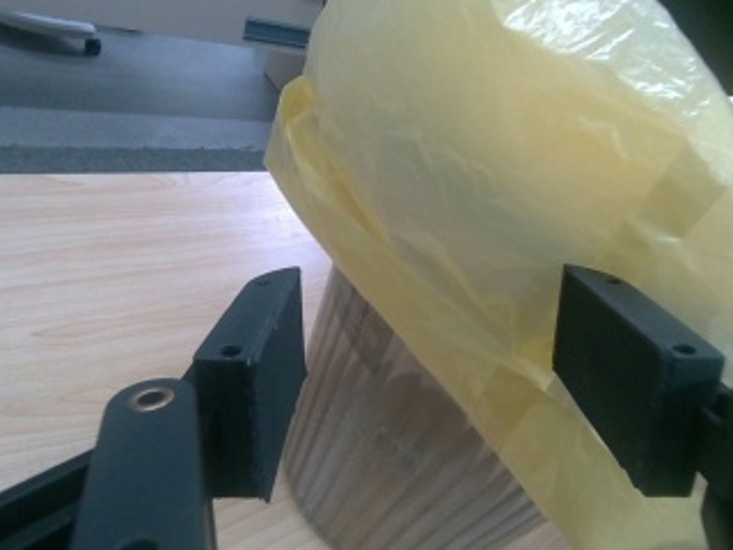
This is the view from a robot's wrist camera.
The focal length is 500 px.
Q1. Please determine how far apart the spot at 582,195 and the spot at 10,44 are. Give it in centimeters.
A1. That's roughly 205.4 cm.

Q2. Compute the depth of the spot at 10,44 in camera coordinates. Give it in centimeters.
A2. About 161.2 cm from the camera.

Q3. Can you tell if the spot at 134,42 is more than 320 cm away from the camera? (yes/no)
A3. No

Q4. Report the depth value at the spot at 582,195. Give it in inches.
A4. About 3.9 in.

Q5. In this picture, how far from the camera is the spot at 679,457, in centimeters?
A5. Close to 7.5 cm.

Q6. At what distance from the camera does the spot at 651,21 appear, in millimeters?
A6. Looks like 106 mm.

